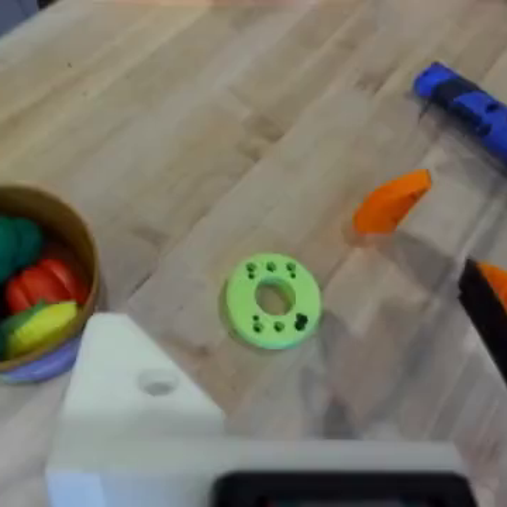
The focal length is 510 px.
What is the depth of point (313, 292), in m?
0.475
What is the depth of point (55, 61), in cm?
57.7
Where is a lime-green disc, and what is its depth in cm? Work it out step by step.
Location: (271, 331)
Endpoints: (223, 301), (320, 301)
Size in the image = 320 - 223 = 97 px
Actual size ≈ 9.0 cm
Distance from the camera = focal length * actual size / size in the image = 510 * 9.0 / 97 = 47.3 cm
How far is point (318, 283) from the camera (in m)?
0.501
